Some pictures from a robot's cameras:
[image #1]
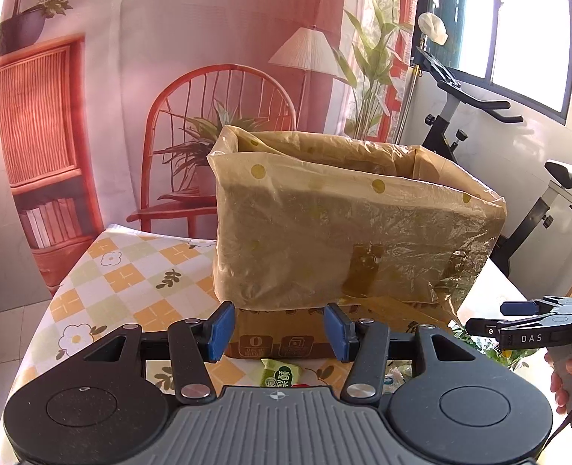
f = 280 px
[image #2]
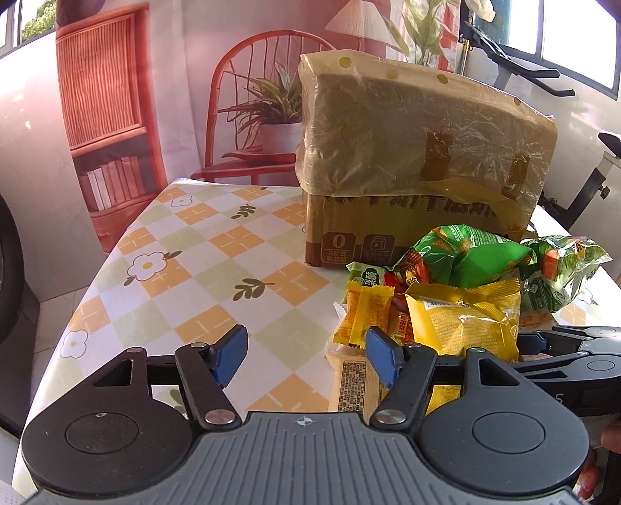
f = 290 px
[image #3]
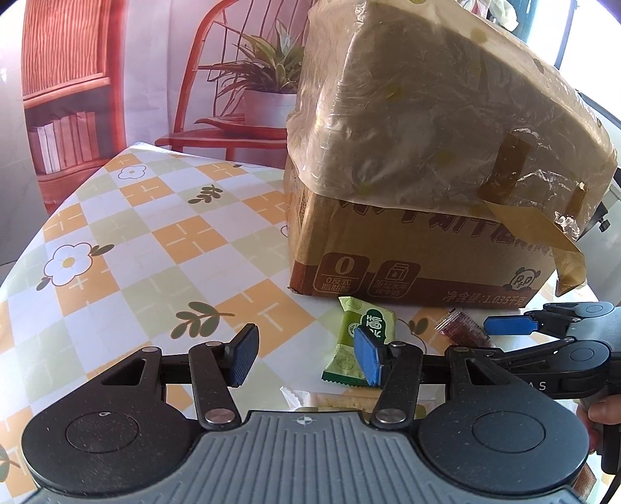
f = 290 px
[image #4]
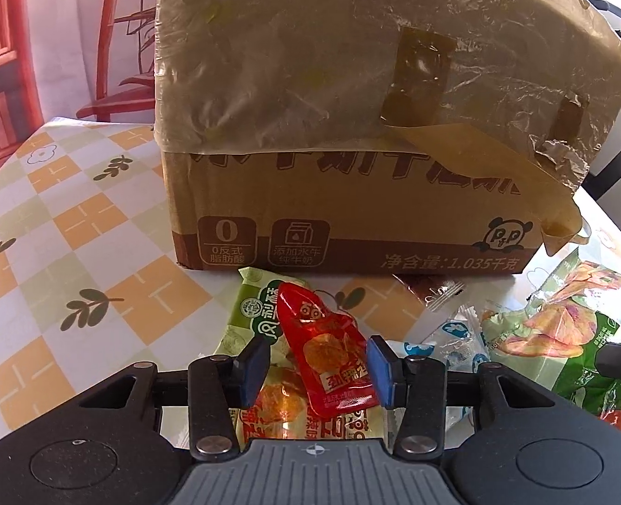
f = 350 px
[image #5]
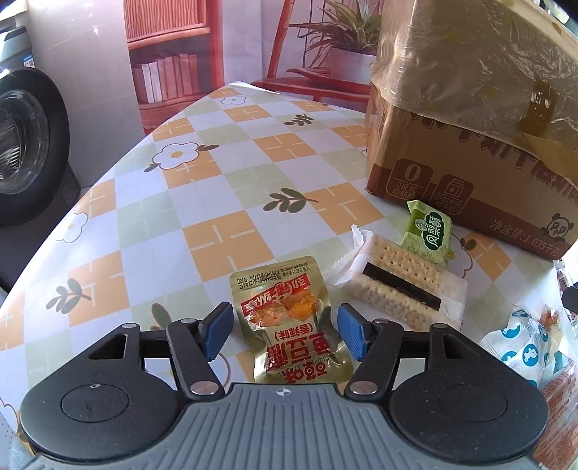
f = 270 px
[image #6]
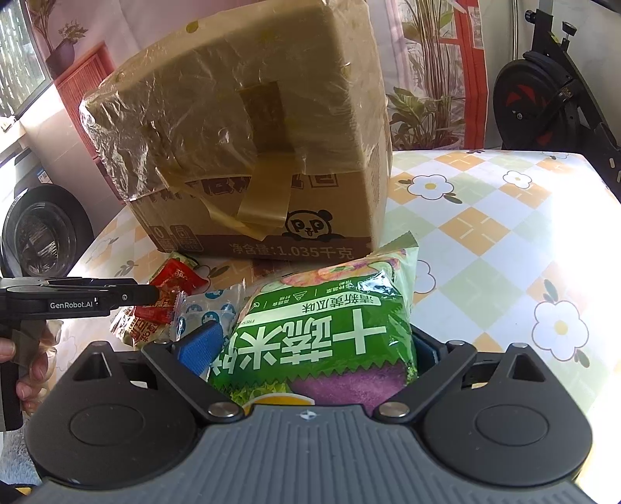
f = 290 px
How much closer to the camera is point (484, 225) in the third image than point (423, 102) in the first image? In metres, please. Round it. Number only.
1.16
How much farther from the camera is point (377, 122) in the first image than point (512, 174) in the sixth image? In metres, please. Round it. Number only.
0.64
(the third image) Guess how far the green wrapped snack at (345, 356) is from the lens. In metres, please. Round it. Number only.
0.19
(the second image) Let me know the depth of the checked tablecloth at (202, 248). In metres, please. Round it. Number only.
0.37
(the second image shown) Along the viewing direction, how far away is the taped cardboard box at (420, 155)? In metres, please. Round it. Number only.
0.25
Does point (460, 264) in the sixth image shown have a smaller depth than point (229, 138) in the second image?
yes
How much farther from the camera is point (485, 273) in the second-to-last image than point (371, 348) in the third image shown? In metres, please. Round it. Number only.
0.09
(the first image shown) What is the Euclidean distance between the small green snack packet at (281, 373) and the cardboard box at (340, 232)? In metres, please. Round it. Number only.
0.17
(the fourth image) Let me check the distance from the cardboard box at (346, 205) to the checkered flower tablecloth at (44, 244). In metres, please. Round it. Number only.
0.24
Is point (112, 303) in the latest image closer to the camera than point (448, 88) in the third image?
no
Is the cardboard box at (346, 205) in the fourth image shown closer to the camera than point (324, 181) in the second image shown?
yes
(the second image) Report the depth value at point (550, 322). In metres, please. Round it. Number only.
0.22
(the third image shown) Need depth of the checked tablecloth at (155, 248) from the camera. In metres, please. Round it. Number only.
0.24
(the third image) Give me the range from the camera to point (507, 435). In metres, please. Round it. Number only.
0.04
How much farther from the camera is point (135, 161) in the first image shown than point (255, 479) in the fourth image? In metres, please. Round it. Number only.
0.50
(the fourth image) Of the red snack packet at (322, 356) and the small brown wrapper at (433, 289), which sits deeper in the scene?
small brown wrapper
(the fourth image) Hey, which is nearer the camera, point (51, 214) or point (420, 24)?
point (420, 24)
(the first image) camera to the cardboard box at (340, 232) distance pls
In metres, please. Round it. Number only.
0.22
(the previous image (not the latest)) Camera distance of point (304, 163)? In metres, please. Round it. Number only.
0.28
